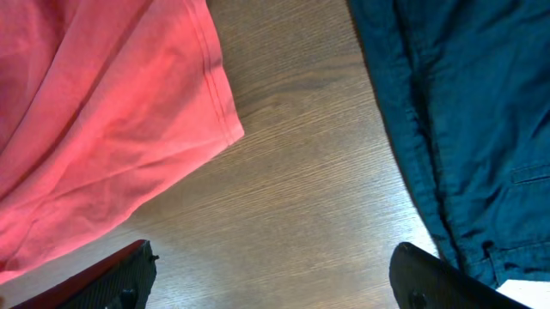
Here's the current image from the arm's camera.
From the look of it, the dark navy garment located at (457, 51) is 22 centimeters from the camera.
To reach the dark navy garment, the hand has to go right.
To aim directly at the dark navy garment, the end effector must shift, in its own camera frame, up.
